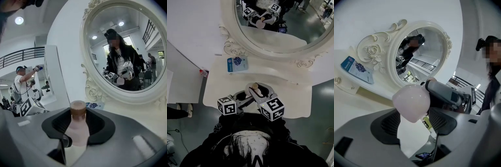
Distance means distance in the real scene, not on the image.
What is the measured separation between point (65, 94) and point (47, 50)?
3.235ft

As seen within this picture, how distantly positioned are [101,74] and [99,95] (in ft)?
0.472

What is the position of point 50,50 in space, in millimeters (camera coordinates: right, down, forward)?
(-653, -681, 750)

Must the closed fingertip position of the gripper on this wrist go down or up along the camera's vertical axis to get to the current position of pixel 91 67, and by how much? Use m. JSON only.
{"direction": "up", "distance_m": 0.157}

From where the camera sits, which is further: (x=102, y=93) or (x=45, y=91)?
(x=45, y=91)

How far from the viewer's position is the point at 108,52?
246 mm

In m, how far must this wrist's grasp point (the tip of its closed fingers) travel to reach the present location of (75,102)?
0.012

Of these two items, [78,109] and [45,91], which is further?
[45,91]

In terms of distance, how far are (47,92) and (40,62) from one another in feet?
6.449

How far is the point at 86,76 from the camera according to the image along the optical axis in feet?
1.222

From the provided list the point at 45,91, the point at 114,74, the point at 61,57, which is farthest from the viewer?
the point at 45,91

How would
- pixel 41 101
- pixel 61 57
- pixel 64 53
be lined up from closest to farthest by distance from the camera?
pixel 64 53, pixel 61 57, pixel 41 101

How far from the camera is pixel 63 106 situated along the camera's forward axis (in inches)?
35.97

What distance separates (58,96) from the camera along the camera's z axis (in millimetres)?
859

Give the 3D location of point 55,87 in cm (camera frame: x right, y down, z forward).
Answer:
(-50.9, 6.5, 83.1)

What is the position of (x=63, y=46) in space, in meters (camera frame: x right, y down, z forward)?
(-0.294, -0.562, 0.609)

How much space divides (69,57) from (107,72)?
47.5 cm

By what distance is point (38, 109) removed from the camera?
0.319 feet

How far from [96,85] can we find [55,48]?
3.689 feet

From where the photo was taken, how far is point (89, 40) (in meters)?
0.279

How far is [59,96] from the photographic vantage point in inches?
34.08

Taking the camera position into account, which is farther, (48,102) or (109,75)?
(48,102)

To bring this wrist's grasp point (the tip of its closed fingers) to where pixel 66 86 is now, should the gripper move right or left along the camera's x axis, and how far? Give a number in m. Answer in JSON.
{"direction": "left", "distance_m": 0.309}

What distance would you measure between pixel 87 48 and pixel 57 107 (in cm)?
105.3

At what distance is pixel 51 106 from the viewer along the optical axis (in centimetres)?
77.7

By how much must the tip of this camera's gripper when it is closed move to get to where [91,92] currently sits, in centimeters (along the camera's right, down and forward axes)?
(7.7, 0.9, 24.3)

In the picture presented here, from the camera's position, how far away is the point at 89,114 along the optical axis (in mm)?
89
